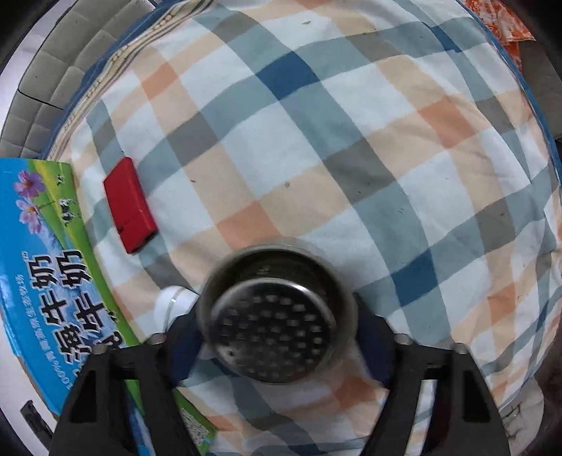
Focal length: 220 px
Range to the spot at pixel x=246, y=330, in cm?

7.8 cm

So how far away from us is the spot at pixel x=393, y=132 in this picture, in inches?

3.9 in

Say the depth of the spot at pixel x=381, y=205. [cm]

10.6 cm

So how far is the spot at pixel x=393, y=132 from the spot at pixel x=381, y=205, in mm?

44 mm

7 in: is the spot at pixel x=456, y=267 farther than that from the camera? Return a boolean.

false

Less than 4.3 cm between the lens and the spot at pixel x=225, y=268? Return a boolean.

false

